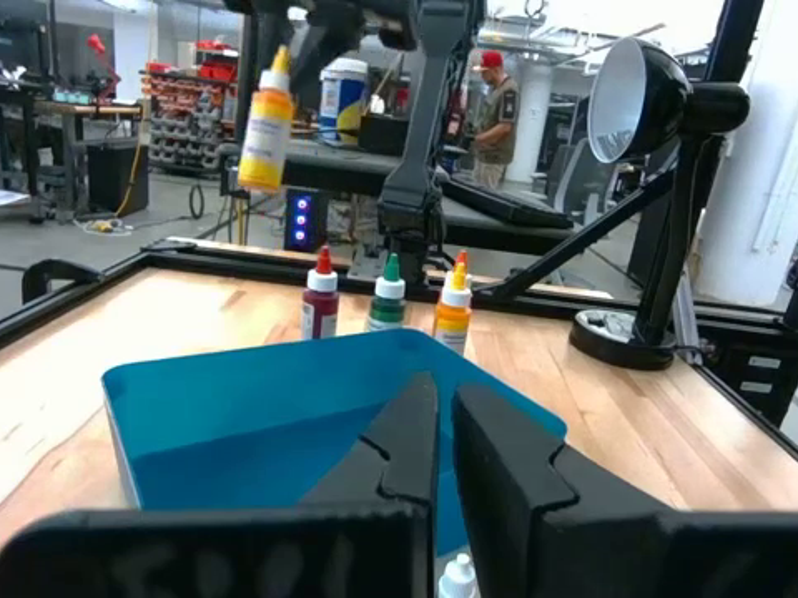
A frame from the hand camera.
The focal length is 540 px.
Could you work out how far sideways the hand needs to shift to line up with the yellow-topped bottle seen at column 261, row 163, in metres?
Roughly 0.126 metres left for the yellow-topped bottle seen at column 261, row 163.
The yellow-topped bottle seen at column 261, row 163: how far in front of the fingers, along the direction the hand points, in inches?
Roughly 14.0 inches ahead of the tips.
